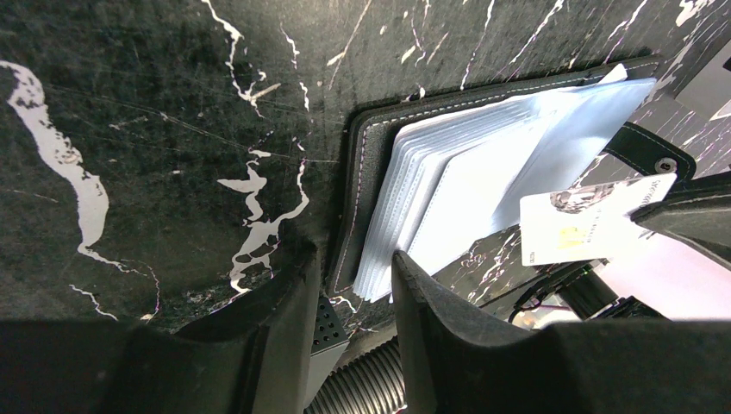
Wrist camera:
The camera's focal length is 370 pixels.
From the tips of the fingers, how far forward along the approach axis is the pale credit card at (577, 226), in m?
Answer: about 0.020 m
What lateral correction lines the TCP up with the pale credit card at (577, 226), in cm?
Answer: 10.2 cm to the right
